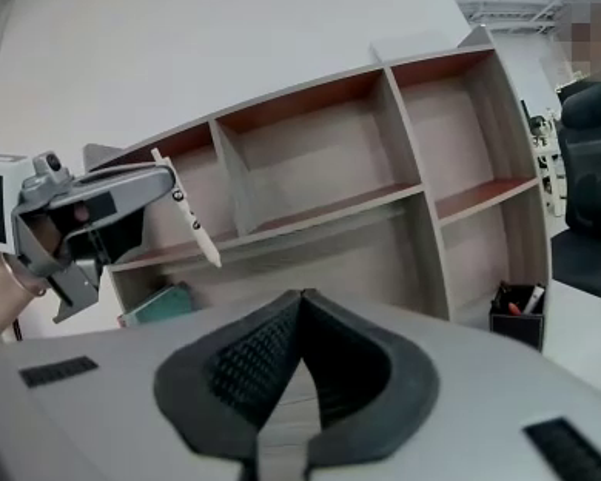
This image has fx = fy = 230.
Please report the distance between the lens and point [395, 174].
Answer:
44.3cm
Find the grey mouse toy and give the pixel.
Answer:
not in frame
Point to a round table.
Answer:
not in the image
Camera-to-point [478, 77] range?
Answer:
34.1cm
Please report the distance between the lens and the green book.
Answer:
47.9cm
